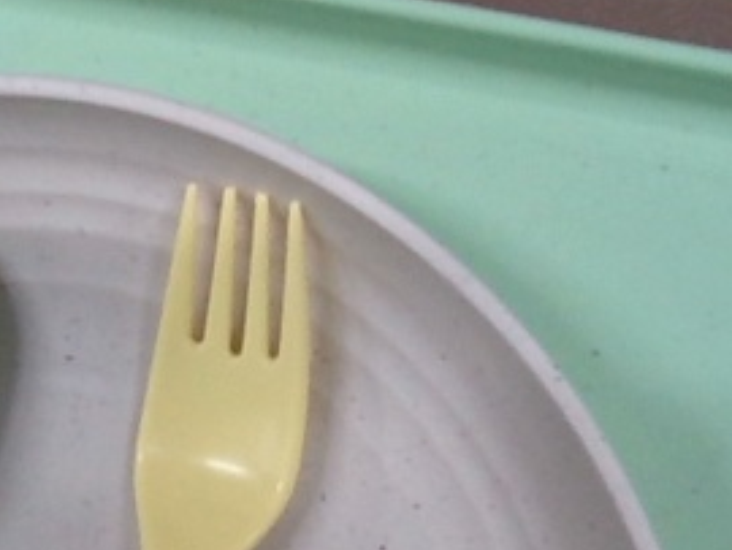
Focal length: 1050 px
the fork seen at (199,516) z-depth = 14.8 cm
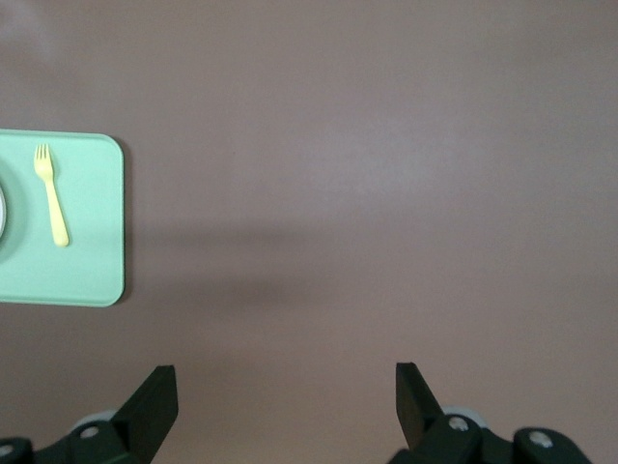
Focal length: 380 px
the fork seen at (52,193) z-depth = 57.2 cm
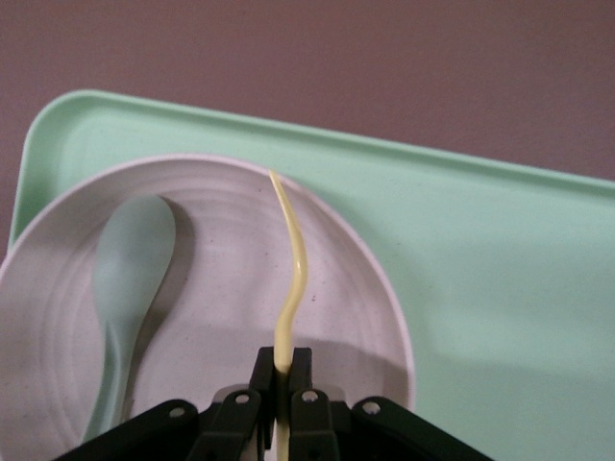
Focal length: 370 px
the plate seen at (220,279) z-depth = 18.2 cm
